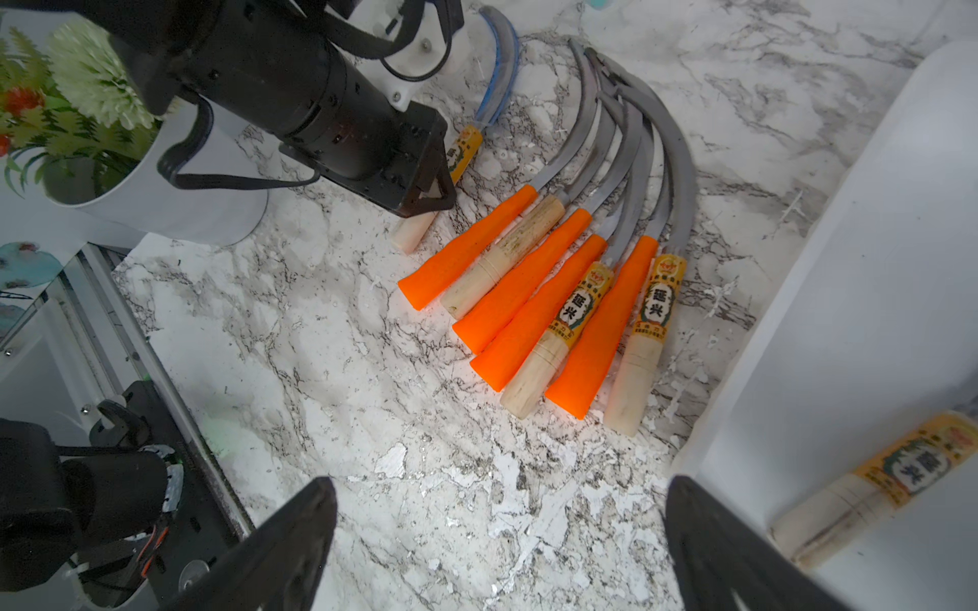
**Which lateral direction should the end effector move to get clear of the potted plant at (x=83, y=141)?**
right

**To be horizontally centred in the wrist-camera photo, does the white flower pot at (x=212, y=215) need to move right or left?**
right

